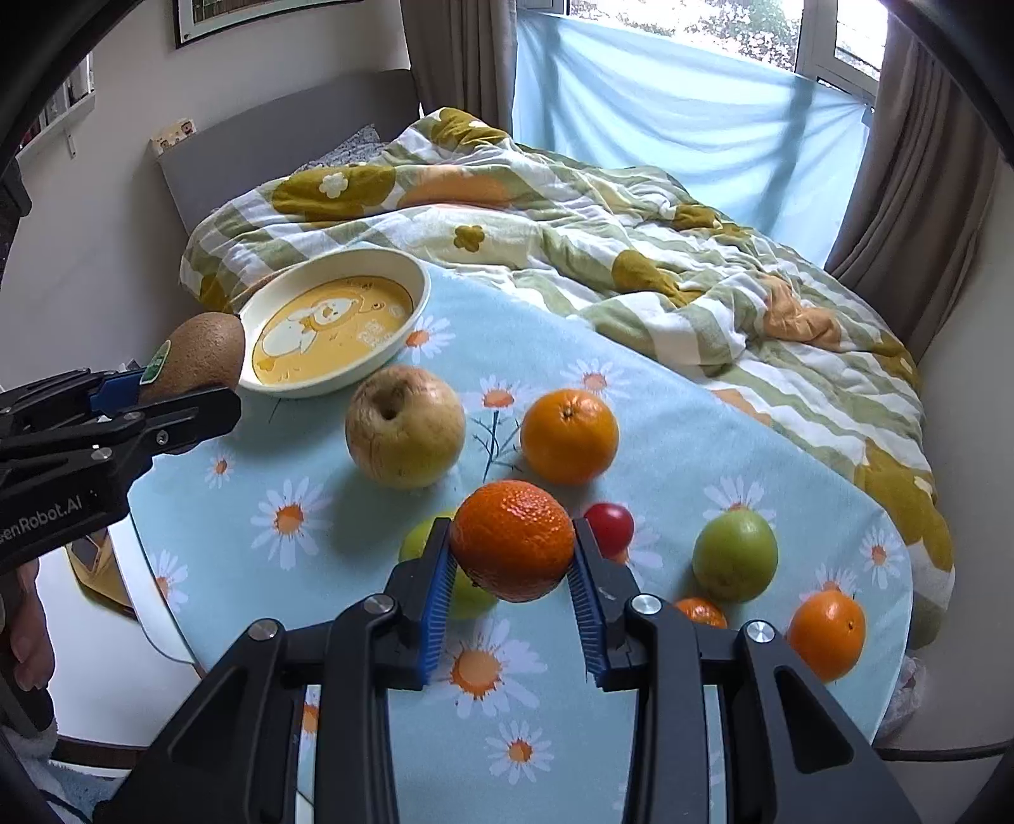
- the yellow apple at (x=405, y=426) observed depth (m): 0.20
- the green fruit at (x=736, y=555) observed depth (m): 0.17
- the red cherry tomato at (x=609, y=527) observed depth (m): 0.20
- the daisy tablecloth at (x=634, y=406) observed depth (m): 0.28
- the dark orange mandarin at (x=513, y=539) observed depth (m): 0.09
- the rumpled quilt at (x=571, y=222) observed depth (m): 0.77
